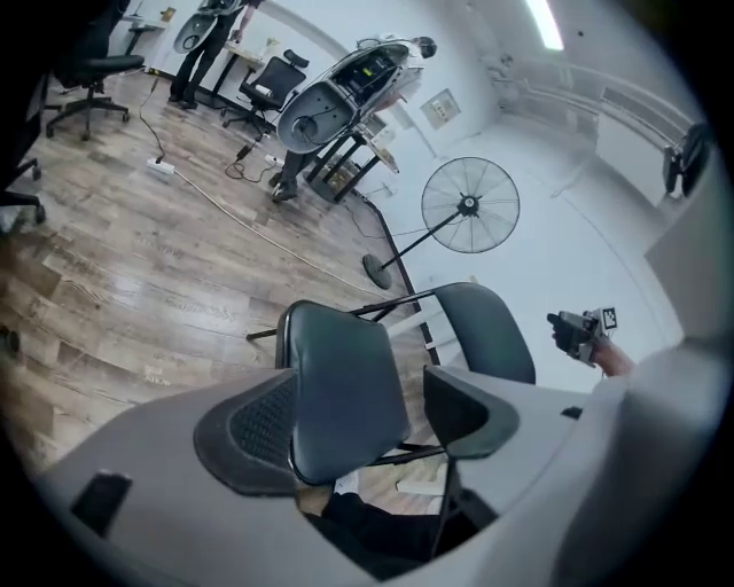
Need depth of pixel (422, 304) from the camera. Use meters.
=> 2.06 metres
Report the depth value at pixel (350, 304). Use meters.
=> 1.23 metres
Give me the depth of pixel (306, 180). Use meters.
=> 1.73 metres
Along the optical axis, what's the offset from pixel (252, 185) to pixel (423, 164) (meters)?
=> 1.52 metres
